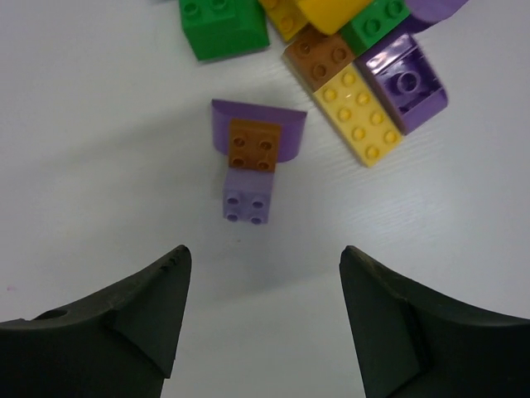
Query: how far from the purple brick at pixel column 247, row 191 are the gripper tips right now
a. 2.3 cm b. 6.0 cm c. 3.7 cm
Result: b
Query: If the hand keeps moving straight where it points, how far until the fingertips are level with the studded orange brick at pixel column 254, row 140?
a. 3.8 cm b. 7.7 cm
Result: b
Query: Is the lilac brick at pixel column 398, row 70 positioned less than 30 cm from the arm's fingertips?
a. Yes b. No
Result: a
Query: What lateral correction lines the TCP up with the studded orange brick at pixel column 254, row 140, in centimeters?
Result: 0.4 cm to the left
